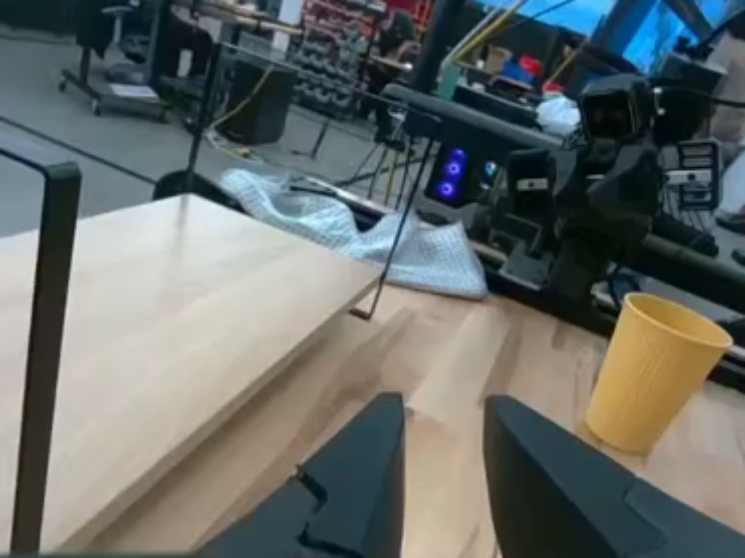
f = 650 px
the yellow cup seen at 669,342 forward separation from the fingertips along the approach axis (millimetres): 313
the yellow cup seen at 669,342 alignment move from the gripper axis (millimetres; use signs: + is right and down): (182, 118)
